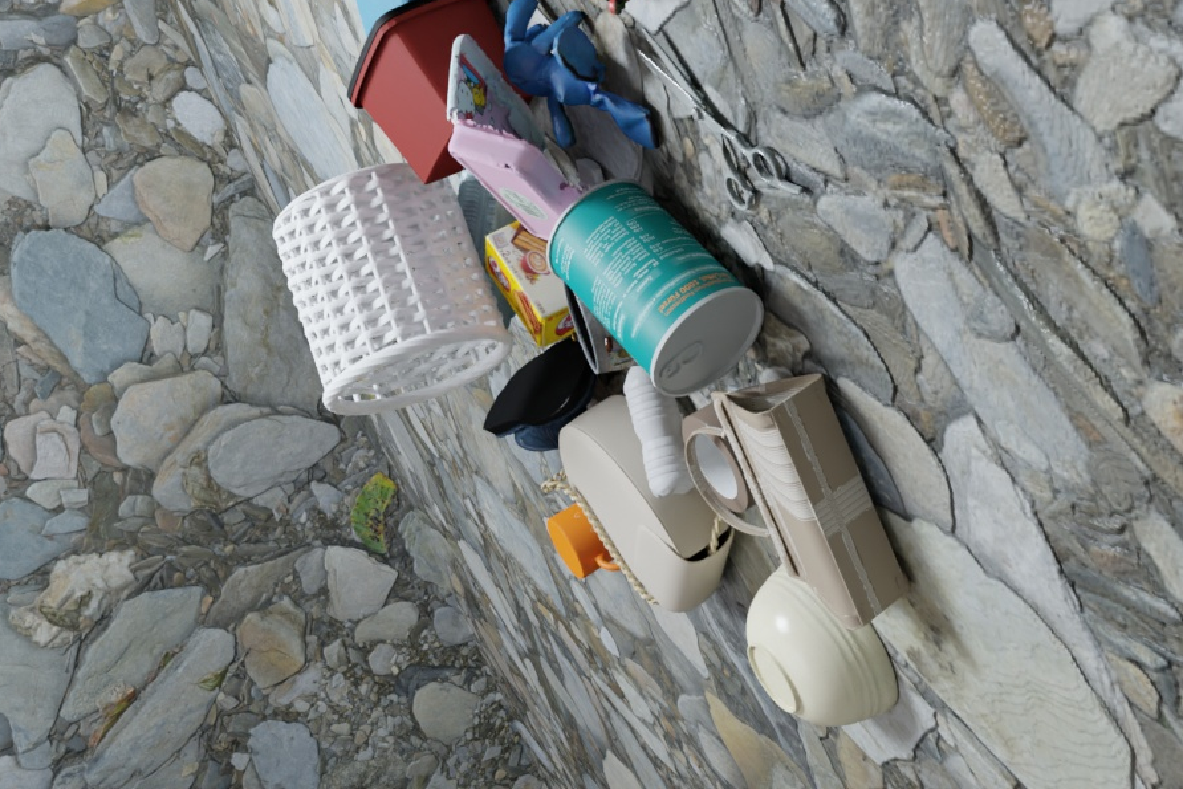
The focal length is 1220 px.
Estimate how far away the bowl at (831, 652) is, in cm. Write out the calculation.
Edge pixels: (748, 609), (894, 706)
Actual size ≈ 15.0 cm
Size in pixels = √((894 - 748)² + (706 - 609)²) = 175 px
Distance from the camera = focal length · actual size / size in pixels = 1220 · 15.0 / 175 = 104.6 cm
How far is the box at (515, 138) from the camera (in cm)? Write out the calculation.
Edge pixels: (453, 44), (572, 206)
Actual size ≈ 16.1 cm
Size in pixels = √((572 - 453)² + (206 - 44)²) = 201 px
Distance from the camera = focal length · actual size / size in pixels = 1220 · 16.1 / 201 = 97.7 cm
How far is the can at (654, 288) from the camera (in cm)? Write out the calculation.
Edge pixels: (569, 206), (733, 368)
Actual size ≈ 17.4 cm
Size in pixels = √((733 - 569)² + (368 - 206)²) = 231 px
Distance from the camera = focal length · actual size / size in pixels = 1220 · 17.4 / 231 = 91.9 cm
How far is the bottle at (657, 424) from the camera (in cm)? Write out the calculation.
Edge pixels: (641, 367), (675, 495)
Actual size ≈ 12.1 cm
Size in pixels = √((675 - 641)² + (495 - 367)²) = 132 px
Distance from the camera = focal length · actual size / size in pixels = 1220 · 12.1 / 132 = 111.8 cm
